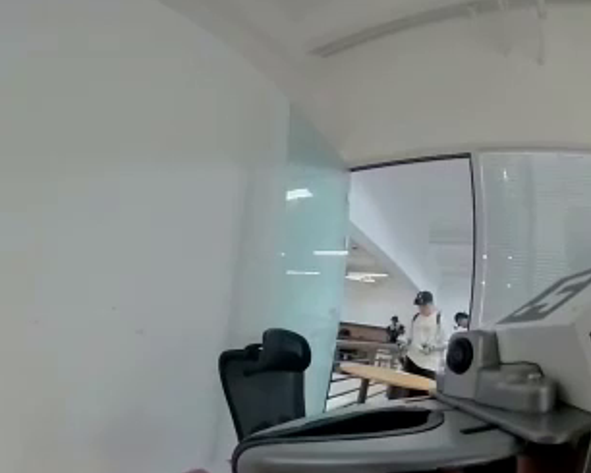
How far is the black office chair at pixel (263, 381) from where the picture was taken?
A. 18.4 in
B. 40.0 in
B
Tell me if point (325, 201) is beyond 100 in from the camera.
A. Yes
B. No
B
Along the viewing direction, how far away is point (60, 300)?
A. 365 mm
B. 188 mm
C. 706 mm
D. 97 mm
C
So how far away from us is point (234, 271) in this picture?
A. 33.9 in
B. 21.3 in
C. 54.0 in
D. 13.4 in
C
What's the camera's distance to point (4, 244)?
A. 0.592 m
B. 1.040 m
A
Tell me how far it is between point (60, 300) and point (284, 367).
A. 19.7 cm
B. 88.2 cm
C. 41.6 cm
B
